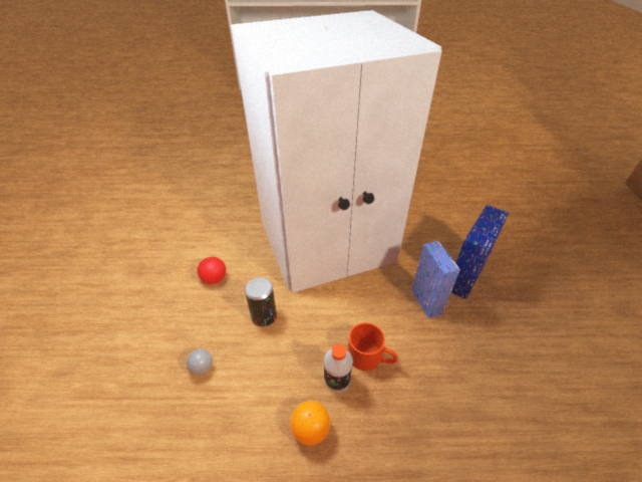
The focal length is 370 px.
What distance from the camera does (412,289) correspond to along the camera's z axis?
98.7cm

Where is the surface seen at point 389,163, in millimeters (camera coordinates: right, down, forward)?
(151, -171, 804)

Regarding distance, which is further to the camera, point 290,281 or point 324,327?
point 290,281

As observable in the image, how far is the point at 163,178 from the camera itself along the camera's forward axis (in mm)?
1383

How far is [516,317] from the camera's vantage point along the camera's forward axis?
36.76 inches

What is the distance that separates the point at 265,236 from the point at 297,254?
28.7 cm

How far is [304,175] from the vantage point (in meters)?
0.744

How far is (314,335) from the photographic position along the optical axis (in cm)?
90.0

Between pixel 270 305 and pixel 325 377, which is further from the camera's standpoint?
pixel 270 305

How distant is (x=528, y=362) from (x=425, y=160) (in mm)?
863

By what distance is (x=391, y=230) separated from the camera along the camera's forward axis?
3.159ft

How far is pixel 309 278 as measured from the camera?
97.6cm

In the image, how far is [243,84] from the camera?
84.0 cm

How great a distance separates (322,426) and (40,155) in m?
1.580

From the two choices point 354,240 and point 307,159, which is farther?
point 354,240

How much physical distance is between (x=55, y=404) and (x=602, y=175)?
1.839m

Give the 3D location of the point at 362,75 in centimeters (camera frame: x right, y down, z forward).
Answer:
(7.4, -29.2, 64.5)
